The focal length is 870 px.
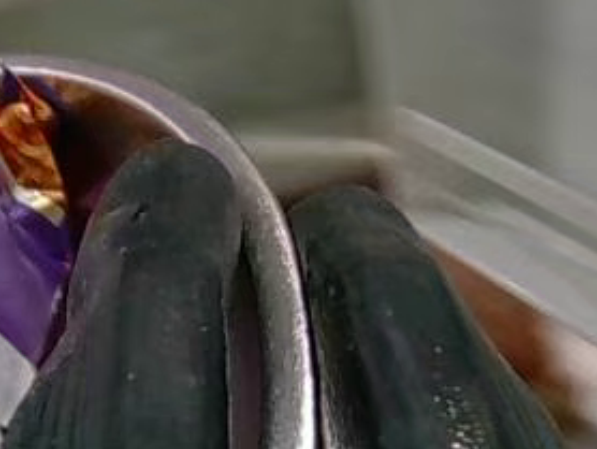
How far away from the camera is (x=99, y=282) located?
72mm

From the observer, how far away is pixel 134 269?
0.234 feet

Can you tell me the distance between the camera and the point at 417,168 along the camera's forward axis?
645mm

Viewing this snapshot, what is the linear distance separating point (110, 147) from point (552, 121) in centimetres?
51.1

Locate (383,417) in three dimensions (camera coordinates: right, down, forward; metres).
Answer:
(0.006, 0.014, 0.066)

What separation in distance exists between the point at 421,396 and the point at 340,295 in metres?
0.015

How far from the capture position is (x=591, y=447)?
2.854 ft

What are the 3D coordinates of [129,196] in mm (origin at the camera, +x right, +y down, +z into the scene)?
(-17, -3, 87)

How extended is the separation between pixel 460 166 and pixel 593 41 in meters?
0.125

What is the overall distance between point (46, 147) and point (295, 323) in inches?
2.87

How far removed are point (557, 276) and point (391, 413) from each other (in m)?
0.575

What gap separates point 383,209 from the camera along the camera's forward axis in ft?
0.306

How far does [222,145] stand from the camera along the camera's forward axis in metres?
0.125

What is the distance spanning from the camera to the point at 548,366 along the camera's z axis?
33.52 inches

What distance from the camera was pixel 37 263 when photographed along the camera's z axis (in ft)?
0.399

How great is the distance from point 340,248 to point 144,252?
20 mm

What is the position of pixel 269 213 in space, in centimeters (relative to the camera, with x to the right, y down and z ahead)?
(-0.4, -0.1, 10.0)

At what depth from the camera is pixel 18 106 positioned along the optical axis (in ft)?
0.462
